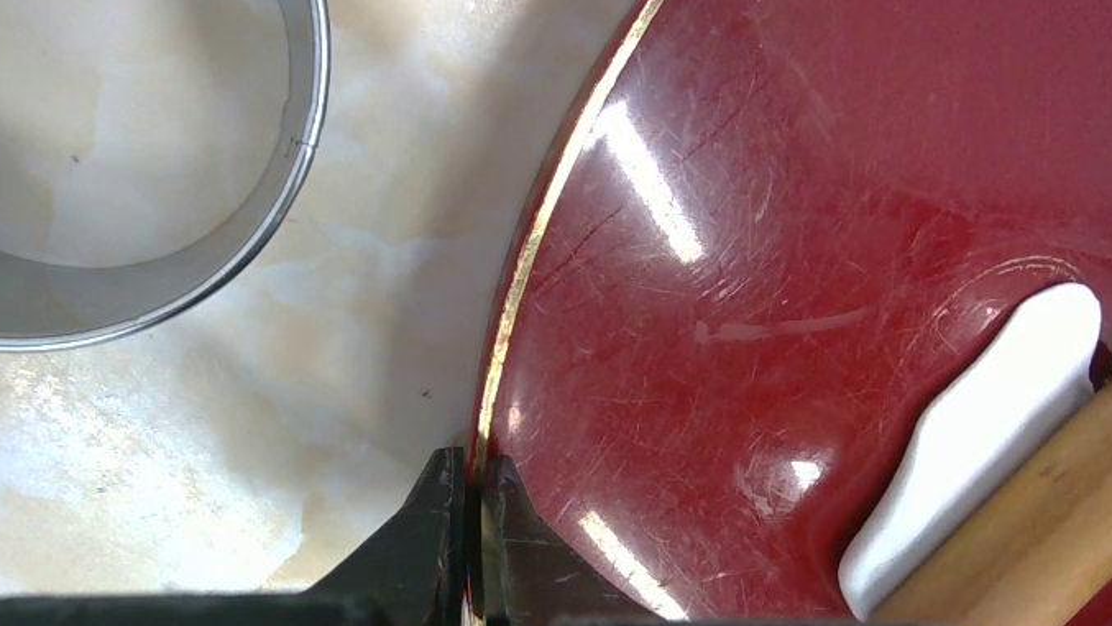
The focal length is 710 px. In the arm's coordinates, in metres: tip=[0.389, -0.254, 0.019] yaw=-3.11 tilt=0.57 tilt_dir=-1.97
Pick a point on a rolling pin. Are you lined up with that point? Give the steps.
Rolling pin: at (1061, 528)
Spot straight below the gripper: (470, 471)
Offset right in the image ≈ 0.144 m
Offset up in the image ≈ -0.023 m
Image right, in the arm's axes = (cos(yaw), sin(yaw)) = (cos(-3.11), sin(-3.11)) = (-1.000, -0.032)
Image up, in the arm's axes = (-sin(yaw), cos(yaw)) = (0.032, -1.000)
Move = offset right · image right + offset up · image up = 0.144 · (-1.000, -0.032) + (-0.023) · (0.032, -1.000) = (-0.145, 0.018) m
Goal = tip + move = (0.389, -0.254) + (-0.145, 0.018) = (0.244, -0.236) m
Distance to move = √((-0.145)² + 0.018²) = 0.146 m
Lined up (within 0.02 m)? 0.146 ≥ 0.02, so no
